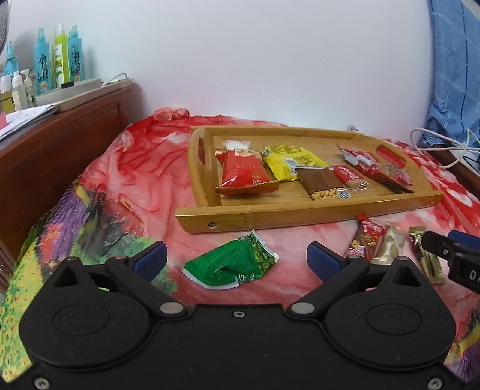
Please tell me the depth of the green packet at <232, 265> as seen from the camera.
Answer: ~0.155m
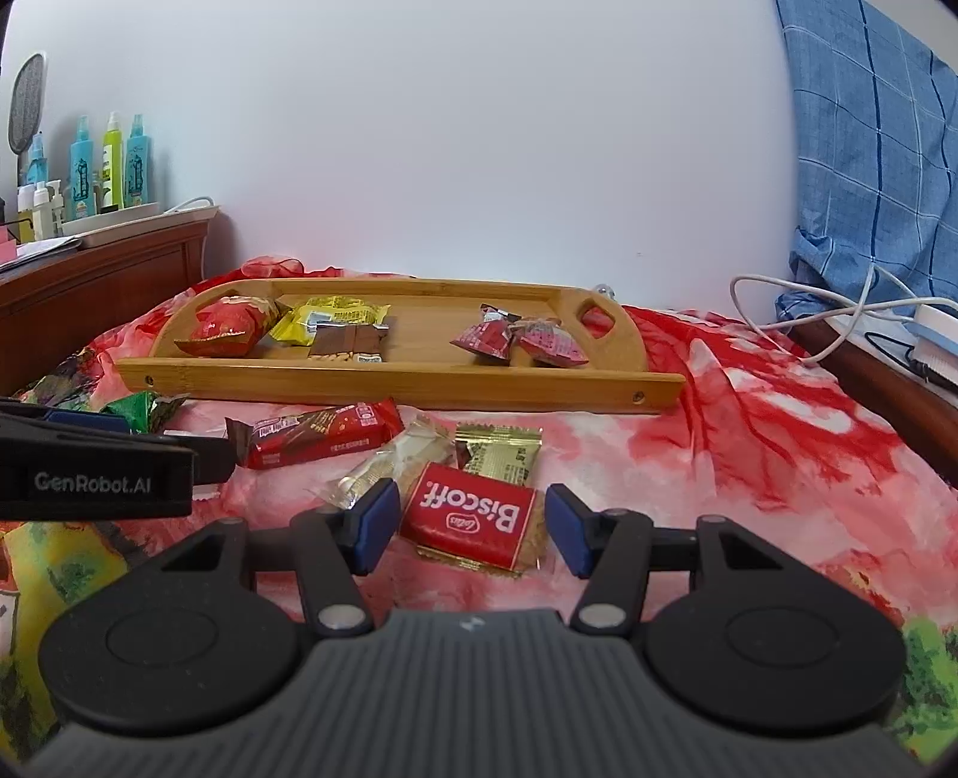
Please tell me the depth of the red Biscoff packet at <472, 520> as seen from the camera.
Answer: ~0.159m
